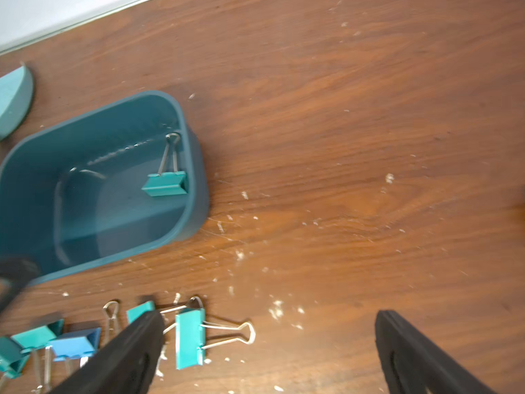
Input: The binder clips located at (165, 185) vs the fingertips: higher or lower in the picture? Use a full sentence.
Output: The binder clips located at (165, 185) is higher in the picture.
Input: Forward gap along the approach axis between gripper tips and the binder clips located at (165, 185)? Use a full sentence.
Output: The approach depth from the fingertips to the binder clips located at (165, 185) is about 20.0 centimetres.
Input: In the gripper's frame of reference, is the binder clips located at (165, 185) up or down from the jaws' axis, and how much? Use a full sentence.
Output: The up/down offset of the binder clips located at (165, 185) from the tool axis, in the gripper's frame, is 3.4 centimetres down.
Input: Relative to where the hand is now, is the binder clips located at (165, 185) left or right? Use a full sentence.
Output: To center on the binder clips located at (165, 185), the arm must translate left.
